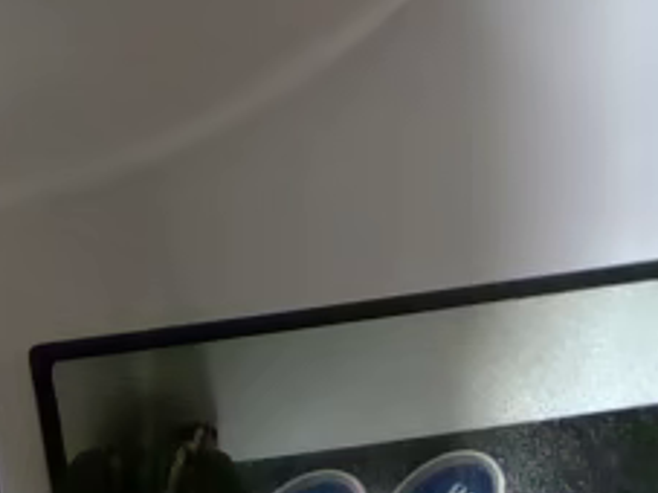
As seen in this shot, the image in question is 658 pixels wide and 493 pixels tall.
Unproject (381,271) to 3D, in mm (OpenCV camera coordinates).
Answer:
(5, 2, 95)

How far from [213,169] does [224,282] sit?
0.45 inches

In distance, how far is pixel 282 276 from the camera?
93mm

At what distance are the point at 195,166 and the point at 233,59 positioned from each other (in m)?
0.011

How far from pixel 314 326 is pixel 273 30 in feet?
0.096

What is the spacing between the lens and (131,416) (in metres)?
0.093

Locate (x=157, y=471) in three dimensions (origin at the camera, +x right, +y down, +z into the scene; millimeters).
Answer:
(-17, 22, 95)

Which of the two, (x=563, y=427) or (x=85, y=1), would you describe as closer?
(x=85, y=1)

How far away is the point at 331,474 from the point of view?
0.326 feet

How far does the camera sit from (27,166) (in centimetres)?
8.3

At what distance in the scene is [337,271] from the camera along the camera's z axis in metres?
0.094

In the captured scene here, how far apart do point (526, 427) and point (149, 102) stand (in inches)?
2.01

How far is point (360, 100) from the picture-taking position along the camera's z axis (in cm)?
9.0

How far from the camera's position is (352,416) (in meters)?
0.098

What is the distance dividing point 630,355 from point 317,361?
0.032 m

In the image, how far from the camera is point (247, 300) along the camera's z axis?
0.304 ft

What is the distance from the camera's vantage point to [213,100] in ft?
0.280

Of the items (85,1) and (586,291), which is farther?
(586,291)

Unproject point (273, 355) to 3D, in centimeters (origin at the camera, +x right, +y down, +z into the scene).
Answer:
(-0.6, 1.1, 9.5)

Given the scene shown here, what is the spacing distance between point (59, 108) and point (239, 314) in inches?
1.06

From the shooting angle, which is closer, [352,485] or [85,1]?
[85,1]
